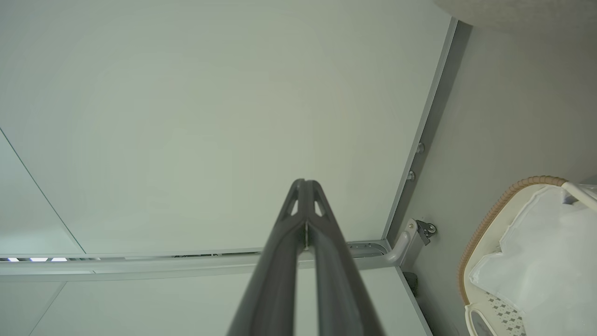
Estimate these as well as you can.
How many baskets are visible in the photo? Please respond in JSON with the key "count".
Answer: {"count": 1}
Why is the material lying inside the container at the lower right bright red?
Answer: It is white, not red.
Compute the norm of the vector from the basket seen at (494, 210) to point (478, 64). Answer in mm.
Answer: 392 mm
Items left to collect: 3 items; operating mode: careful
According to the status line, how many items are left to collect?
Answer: 3 items
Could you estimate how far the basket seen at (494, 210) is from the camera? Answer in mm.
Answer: 362 mm
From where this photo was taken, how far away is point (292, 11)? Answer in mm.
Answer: 505 mm
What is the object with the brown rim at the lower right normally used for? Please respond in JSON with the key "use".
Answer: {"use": "holding or carrying items"}
